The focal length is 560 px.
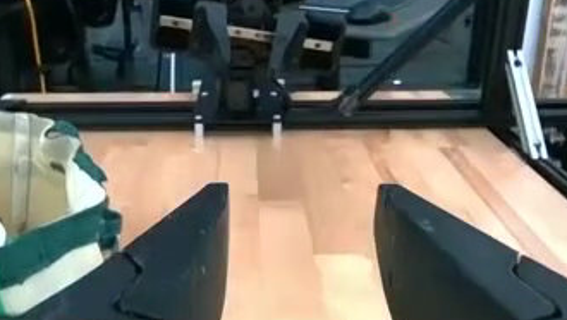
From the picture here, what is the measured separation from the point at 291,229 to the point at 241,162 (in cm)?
16.6

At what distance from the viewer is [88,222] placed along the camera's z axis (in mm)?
275

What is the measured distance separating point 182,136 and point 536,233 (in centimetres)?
44.3

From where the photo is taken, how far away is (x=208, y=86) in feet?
2.76

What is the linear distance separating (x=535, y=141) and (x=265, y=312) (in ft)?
1.52

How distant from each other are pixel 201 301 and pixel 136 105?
0.79 metres

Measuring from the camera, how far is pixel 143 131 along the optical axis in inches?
30.47

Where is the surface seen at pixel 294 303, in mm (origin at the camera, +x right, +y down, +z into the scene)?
(8, 111, 448)

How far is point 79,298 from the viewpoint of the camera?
62mm

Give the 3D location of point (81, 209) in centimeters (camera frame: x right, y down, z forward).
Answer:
(-11.1, 2.7, 30.1)

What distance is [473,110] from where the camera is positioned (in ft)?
2.74

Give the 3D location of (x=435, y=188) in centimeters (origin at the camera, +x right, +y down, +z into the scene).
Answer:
(16.8, 3.0, 63.6)

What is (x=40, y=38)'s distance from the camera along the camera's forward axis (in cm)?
241.5

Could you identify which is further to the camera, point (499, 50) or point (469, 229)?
point (499, 50)

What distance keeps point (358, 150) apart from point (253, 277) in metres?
0.31

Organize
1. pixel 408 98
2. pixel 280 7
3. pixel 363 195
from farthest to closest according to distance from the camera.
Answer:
pixel 408 98 > pixel 363 195 > pixel 280 7

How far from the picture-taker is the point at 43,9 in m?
2.43

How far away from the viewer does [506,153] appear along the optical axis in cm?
73.7

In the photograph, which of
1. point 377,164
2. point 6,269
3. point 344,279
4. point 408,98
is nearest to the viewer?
point 6,269

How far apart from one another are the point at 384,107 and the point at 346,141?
117 millimetres

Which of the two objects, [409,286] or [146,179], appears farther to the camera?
[146,179]

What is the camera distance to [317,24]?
0.54m

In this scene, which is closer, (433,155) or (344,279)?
(344,279)
